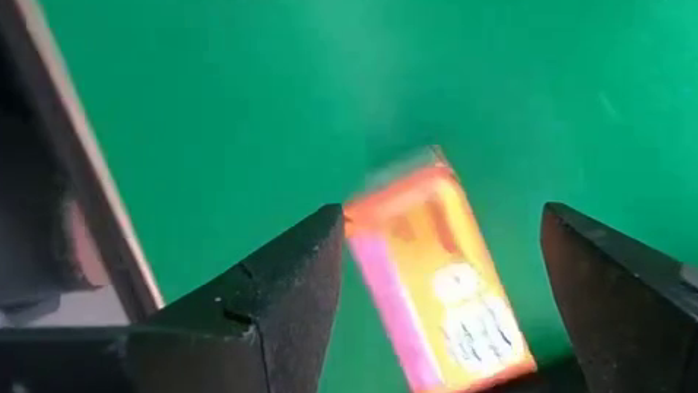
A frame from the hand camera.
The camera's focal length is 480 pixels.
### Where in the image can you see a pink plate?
no pink plate in this image

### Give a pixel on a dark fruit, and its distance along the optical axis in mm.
not visible

